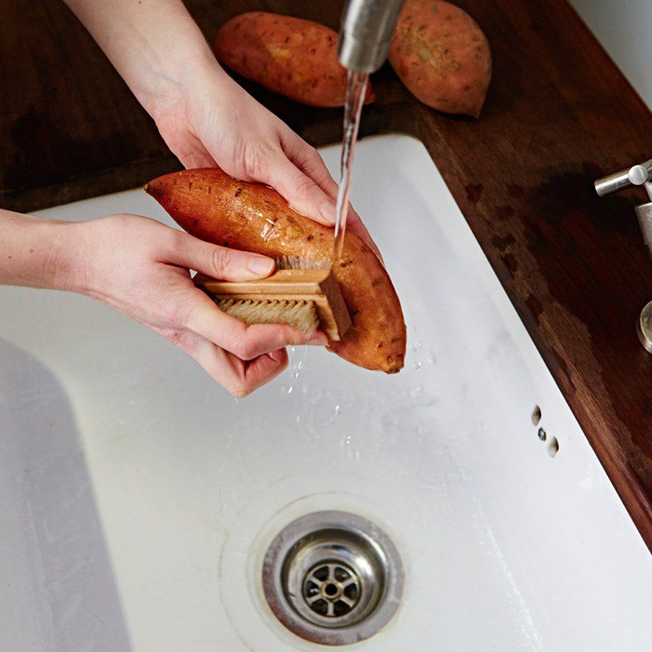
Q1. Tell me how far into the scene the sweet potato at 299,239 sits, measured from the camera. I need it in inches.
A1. ~26.2 inches

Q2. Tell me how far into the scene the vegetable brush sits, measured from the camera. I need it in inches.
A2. ~25.1 inches

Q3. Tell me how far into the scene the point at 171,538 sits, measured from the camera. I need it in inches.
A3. ~30.6 inches

